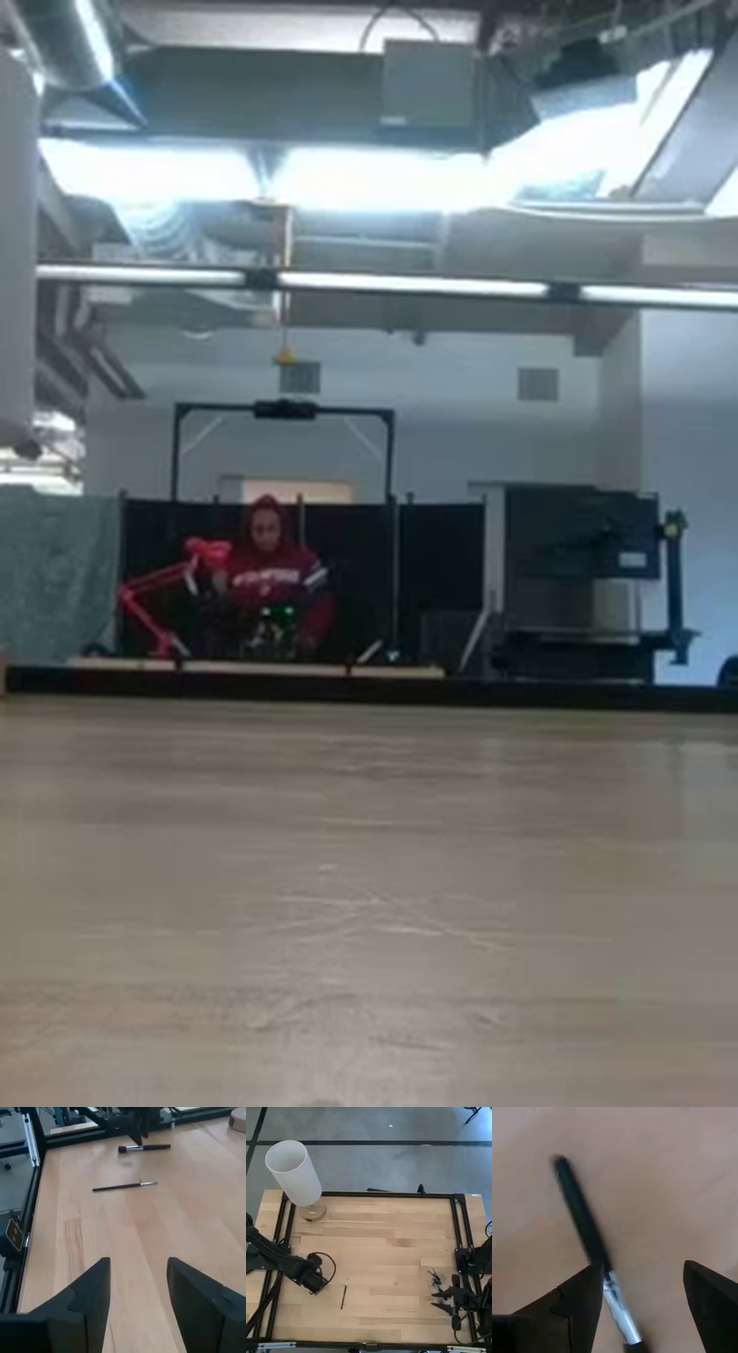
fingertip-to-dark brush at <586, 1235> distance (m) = 0.050
